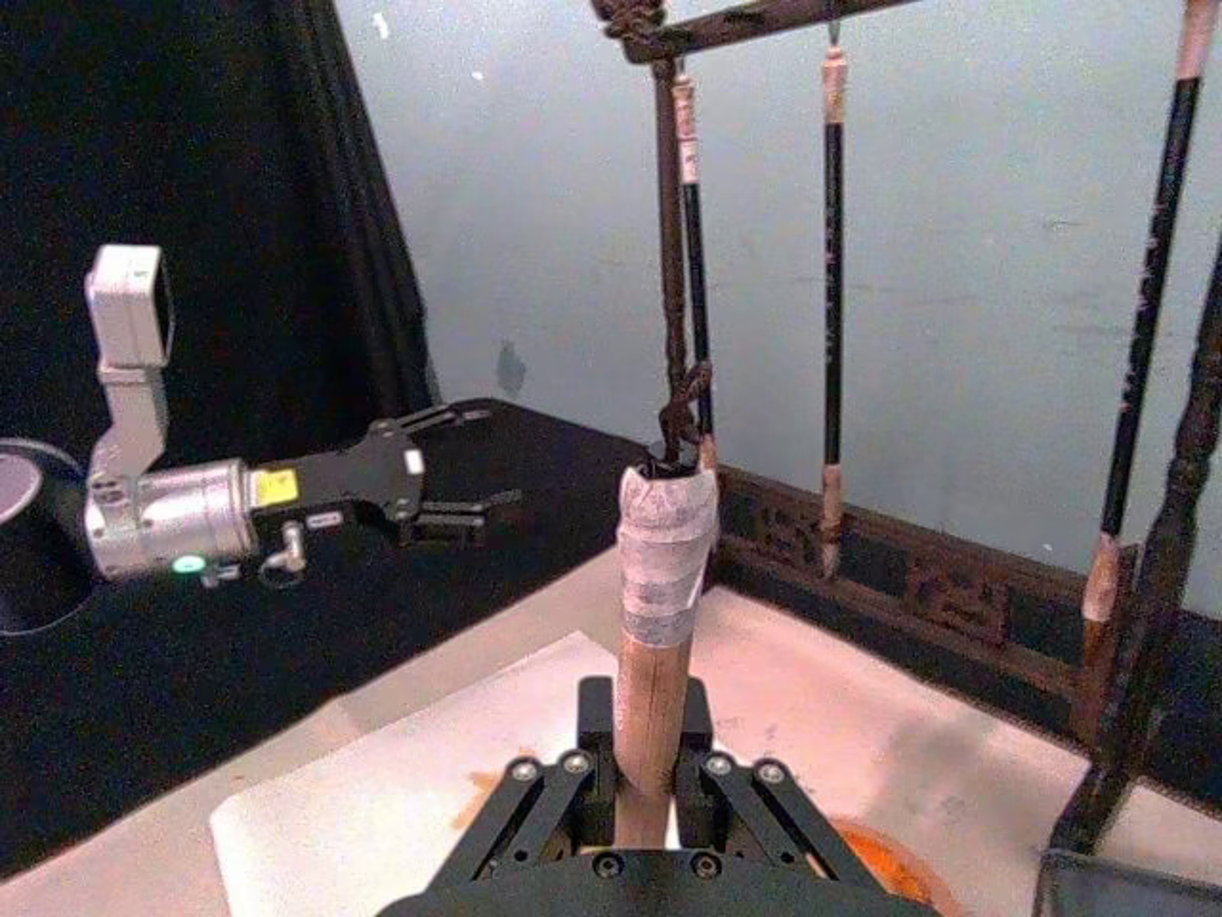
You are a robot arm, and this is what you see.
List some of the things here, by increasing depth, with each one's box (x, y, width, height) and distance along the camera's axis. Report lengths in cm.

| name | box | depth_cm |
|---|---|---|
| dark wooden brush rack | [592, 0, 630, 852] | 34.0 |
| black curtain | [0, 0, 430, 464] | 88.3 |

